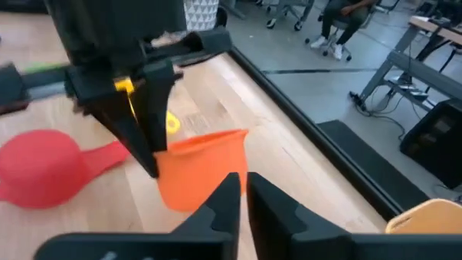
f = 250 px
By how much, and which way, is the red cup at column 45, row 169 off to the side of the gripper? 0.169 m left.
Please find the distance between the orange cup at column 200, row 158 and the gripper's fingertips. 0.073 m.
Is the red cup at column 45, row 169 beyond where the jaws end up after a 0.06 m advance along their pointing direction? Yes.
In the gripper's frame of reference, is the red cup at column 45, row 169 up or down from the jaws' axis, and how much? 0.049 m down.
